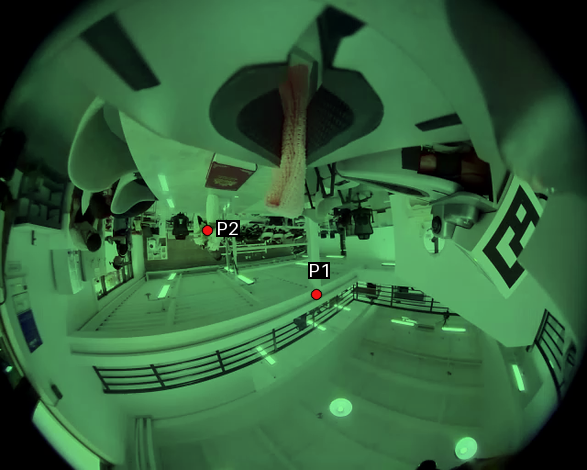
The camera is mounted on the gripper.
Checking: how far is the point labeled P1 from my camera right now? approximately 3.57 meters
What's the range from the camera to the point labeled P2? approximately 0.68 meters
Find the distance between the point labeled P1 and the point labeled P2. approximately 3.50 meters
